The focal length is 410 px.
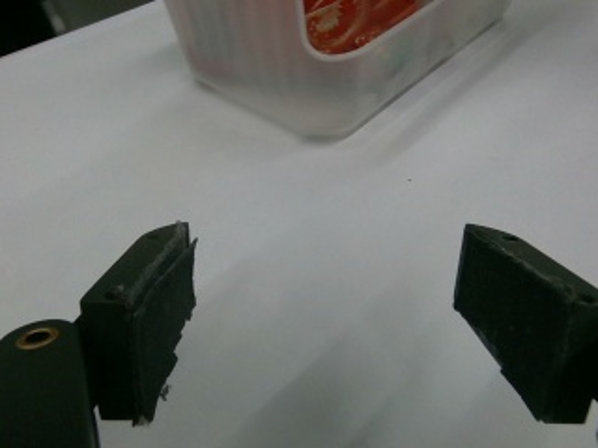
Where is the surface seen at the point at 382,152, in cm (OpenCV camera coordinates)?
(4.3, -3.8, 21.3)

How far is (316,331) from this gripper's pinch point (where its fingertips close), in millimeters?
48

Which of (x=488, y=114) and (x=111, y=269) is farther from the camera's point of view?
(x=488, y=114)

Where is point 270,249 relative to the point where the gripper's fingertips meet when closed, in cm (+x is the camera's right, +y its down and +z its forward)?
(-2.0, 0.3, 6.2)

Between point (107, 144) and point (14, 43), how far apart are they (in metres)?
1.225

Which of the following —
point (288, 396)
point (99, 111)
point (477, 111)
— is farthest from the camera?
point (99, 111)

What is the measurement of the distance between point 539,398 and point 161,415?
11.0cm

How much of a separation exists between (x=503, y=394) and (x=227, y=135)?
18.1 cm

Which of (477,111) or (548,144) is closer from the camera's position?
(548,144)

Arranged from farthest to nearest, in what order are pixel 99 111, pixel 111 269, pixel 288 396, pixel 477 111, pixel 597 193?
pixel 99 111 > pixel 477 111 > pixel 597 193 > pixel 288 396 > pixel 111 269

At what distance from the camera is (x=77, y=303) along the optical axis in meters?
0.162

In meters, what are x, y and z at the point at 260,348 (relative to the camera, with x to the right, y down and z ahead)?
(-0.014, 0.045, 0.146)

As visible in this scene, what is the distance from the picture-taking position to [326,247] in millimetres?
174

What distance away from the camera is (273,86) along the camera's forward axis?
0.696 feet

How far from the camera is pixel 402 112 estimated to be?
23.5cm

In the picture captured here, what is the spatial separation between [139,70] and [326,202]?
7.56 inches

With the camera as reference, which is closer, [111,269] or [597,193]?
[111,269]

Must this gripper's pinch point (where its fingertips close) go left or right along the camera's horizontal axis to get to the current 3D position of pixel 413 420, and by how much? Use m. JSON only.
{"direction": "right", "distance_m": 0.029}

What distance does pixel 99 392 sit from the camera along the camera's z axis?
70mm

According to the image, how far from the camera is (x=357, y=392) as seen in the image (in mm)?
134

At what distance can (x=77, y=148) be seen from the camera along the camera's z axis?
0.765 feet

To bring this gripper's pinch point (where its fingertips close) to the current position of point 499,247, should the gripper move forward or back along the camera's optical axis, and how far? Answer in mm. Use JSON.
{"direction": "back", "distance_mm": 29}

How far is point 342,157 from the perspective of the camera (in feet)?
0.695

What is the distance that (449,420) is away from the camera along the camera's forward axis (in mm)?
127

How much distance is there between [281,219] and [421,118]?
4.17 inches

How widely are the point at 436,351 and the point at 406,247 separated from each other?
1.81 inches

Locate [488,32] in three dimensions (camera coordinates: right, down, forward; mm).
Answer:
(137, -138, 294)
